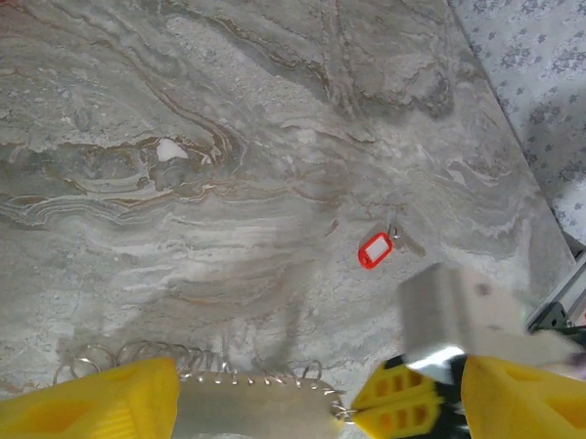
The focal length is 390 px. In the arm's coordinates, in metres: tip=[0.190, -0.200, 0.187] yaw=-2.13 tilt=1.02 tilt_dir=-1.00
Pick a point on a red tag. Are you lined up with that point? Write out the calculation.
Red tag: at (375, 249)
Where the gripper would land if lowered straight down: (153, 398)
Offset right in the image ≈ 0.179 m
Offset up in the image ≈ 0.134 m
Image right, in the arm's axes = (cos(yaw), sin(yaw)) = (cos(-2.13), sin(-2.13)) = (-0.531, -0.848)
Image up, in the arm's axes = (-sin(yaw), cos(yaw)) = (0.848, -0.531)
Move = offset right * image right + offset up * image up = 0.179 * (-0.531, -0.848) + 0.134 * (0.848, -0.531) = (0.019, -0.223) m
Goal = tip + move = (0.190, -0.200) + (0.019, -0.223) = (0.209, -0.423) m
Distance to move = sqrt(0.019^2 + (-0.223)^2) = 0.224 m
Lined up (within 0.02 m)? 0.224 >= 0.02, so no
